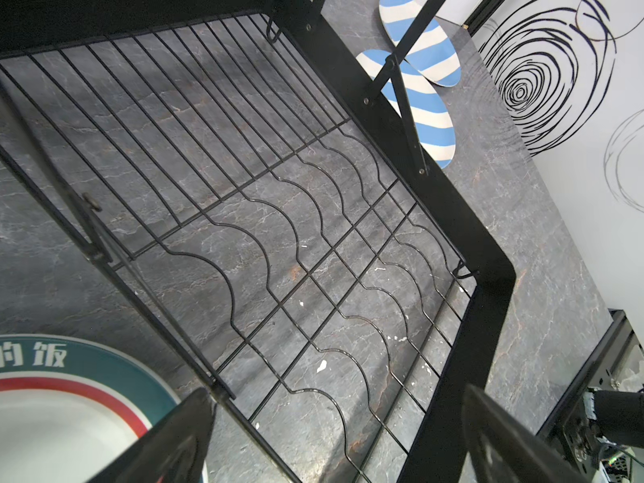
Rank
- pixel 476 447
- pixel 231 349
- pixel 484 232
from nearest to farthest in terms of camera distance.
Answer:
pixel 476 447 → pixel 231 349 → pixel 484 232

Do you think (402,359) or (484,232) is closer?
(402,359)

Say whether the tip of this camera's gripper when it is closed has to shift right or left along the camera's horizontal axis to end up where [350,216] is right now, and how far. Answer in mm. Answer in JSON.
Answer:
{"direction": "right", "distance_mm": 26}

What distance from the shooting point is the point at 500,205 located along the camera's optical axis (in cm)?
45.9

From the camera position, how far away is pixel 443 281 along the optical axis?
33.0 centimetres

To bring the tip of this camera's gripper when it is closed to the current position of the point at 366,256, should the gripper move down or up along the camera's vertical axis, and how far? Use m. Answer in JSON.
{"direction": "up", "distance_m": 0.035}

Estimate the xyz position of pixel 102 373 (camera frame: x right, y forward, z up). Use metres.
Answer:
(-0.128, 0.166, -0.073)

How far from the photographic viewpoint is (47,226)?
0.192 m

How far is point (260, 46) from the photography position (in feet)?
1.057

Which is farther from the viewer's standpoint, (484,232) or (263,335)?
(484,232)

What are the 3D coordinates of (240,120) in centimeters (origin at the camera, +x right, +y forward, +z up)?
(-7.9, 27.3, 11.2)

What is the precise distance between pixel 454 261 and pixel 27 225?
40.7cm

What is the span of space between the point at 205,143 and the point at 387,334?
242mm

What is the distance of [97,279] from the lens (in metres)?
0.194

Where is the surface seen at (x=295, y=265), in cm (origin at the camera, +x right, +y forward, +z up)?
(-2.3, 25.0, -2.1)

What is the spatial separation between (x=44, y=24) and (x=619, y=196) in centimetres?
86.4

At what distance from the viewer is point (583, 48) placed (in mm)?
528

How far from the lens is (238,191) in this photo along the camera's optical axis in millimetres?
248

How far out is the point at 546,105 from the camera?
1.955 feet

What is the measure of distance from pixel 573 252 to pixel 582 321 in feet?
0.476

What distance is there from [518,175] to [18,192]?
698mm

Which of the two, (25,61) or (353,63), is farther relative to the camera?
(353,63)

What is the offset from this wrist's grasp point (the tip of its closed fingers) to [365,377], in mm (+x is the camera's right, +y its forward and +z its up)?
(34, 145, -63)

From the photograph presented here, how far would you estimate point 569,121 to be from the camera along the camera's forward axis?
0.564m

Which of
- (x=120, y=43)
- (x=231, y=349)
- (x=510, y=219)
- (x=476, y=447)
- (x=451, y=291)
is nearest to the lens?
(x=476, y=447)

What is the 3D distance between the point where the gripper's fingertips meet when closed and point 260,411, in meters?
0.141
